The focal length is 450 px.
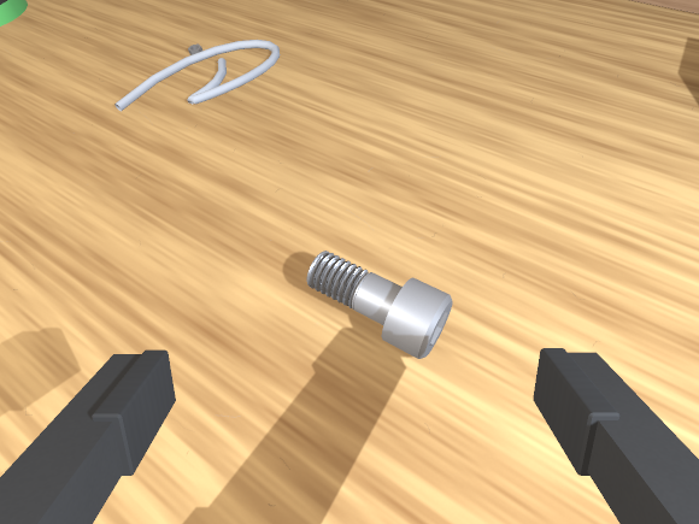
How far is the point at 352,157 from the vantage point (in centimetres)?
28.1

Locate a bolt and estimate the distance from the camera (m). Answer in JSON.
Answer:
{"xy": [385, 302], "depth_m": 0.195}

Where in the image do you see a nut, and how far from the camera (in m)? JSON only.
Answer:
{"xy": [194, 48], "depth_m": 0.361}

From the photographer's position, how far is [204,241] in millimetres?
253

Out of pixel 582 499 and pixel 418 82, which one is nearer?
pixel 582 499

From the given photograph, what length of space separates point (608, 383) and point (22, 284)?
279 mm

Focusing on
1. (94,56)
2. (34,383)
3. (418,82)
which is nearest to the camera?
(34,383)

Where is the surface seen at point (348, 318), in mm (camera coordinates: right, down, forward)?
(0, 27, 219)

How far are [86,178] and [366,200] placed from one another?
184 millimetres

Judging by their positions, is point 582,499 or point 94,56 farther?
point 94,56

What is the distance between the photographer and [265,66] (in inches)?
13.18

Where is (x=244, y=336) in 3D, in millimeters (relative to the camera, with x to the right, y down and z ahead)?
(-51, 36, 218)

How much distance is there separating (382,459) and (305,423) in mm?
35

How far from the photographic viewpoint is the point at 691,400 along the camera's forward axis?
0.186 m

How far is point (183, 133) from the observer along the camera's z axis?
1.008ft

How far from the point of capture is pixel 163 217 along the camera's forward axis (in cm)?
26.6

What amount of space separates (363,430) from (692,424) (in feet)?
0.428

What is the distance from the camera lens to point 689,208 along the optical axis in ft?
0.781

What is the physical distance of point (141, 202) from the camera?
0.274 metres
